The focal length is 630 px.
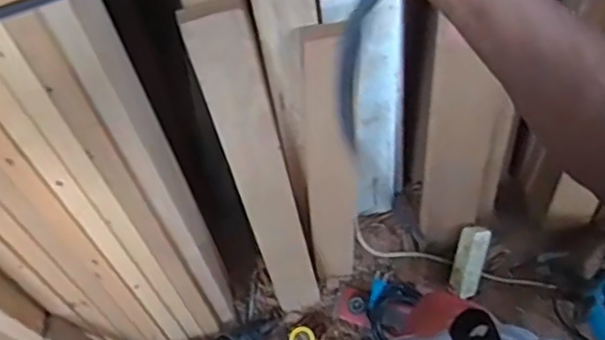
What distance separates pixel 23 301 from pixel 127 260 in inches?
7.74

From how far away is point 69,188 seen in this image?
0.919m

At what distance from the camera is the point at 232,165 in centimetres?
107.6

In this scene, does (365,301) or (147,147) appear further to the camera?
(365,301)

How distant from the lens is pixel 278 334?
4.681 feet

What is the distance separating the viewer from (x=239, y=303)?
1.444 m

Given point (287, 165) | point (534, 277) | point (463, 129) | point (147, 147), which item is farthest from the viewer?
point (534, 277)

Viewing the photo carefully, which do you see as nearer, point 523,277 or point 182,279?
point 182,279

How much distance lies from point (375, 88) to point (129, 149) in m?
0.496

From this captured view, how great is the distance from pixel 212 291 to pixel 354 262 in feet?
1.102

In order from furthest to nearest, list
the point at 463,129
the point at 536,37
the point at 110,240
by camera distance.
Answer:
1. the point at 463,129
2. the point at 110,240
3. the point at 536,37

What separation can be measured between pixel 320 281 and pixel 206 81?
25.27 inches

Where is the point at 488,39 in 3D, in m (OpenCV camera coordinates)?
(0.129, -0.091, 0.429)

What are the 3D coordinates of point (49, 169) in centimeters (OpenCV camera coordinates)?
(-34.9, -0.1, 88.0)

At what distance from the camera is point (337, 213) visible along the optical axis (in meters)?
1.303

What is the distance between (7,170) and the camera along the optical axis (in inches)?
33.91

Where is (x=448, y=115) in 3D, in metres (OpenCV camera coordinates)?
(0.295, -0.109, 1.254)

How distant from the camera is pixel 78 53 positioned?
2.395 feet

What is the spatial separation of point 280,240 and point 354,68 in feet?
2.491

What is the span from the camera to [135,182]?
0.950 m

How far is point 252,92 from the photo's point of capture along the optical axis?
3.223 ft

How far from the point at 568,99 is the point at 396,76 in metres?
0.754

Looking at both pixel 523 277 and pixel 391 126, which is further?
pixel 523 277
